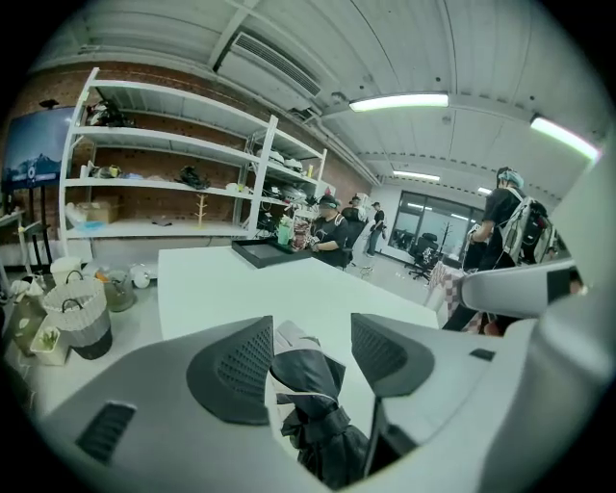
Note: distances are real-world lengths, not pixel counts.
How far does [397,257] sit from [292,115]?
4.905 m

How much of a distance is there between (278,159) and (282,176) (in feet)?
1.680

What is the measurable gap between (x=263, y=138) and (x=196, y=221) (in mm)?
1419

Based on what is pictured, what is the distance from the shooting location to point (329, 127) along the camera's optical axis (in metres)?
2.647

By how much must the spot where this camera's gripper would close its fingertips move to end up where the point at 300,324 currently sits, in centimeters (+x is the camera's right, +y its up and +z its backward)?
(-2.5, -11.1, -17.0)

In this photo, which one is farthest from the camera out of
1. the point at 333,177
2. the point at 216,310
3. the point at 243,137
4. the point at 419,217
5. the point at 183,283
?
the point at 419,217

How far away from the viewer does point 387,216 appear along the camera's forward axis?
16.011 ft

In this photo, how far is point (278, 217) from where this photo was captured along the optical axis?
8.441 ft

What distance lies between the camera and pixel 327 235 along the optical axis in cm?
162.6

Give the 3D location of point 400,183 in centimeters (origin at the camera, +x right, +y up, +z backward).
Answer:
(327.2, 220.8, -446.9)

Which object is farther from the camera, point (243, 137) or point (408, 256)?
point (408, 256)

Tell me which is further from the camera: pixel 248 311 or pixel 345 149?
pixel 345 149

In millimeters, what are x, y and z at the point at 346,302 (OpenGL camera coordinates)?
(107, -164, -391)

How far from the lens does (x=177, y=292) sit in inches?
10.00

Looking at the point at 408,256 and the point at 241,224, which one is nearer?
the point at 241,224

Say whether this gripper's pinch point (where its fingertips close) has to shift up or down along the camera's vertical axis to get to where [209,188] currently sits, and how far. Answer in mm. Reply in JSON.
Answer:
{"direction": "up", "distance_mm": 595}

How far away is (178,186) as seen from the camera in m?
0.975

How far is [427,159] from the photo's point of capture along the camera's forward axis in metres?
2.492

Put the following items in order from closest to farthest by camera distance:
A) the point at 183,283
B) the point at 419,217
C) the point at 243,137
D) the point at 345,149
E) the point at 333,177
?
the point at 183,283
the point at 243,137
the point at 345,149
the point at 333,177
the point at 419,217

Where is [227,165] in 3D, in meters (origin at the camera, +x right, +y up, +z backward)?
(-1.125, 1.107, -1.709)

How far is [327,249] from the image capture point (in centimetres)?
159.8

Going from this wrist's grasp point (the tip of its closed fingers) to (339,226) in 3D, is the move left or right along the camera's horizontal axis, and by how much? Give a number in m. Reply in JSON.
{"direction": "right", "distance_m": 0.328}

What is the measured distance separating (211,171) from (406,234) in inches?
217.94

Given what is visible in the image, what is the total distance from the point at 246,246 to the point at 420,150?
12.601ft

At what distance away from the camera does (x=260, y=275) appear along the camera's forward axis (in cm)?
43.2

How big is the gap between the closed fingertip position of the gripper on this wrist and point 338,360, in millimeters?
178

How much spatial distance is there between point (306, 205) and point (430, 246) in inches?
133.78
